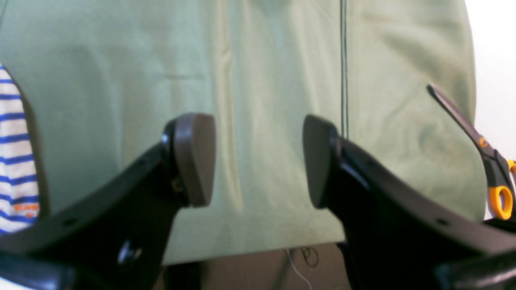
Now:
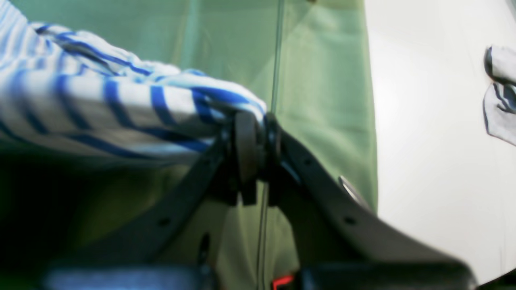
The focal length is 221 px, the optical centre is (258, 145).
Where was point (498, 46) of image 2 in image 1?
out of view
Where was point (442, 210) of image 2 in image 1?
out of view
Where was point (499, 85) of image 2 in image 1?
out of view
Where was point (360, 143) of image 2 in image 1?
[452, 39]
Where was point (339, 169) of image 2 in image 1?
[428, 74]
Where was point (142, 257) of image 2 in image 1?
on the gripper
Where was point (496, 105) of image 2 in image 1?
out of view
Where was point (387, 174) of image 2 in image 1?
[484, 76]
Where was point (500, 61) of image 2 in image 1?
out of view
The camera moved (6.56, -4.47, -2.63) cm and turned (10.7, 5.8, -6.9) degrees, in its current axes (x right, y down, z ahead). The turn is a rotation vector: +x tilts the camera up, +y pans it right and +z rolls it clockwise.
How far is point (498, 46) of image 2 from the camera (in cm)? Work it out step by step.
Match in image 1: out of view, so can't triangulate
Depth ≈ 53.4 cm
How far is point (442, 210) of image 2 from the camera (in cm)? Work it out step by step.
Match in image 1: out of view, so can't triangulate
Depth ≈ 35.7 cm
